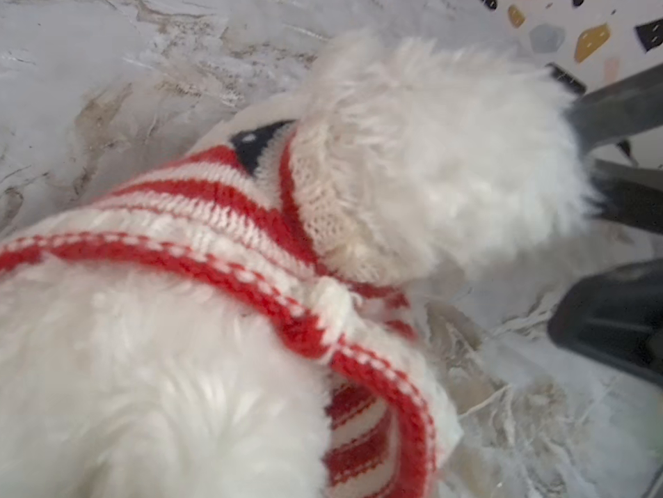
Measured from the camera, the spot at (382, 134) is 10 cm away.
Measured from the camera, the spot at (634, 108) is 11 cm away.
Measured from the camera, the spot at (236, 471) is 7 cm away.
